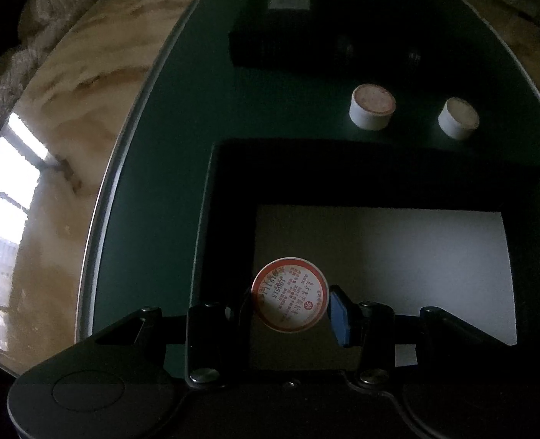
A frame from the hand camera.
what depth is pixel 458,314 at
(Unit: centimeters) I'd say 17.1cm.
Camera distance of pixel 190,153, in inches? Pixel 190,153 sits about 9.6in away.
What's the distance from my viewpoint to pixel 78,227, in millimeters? Depth: 233mm.
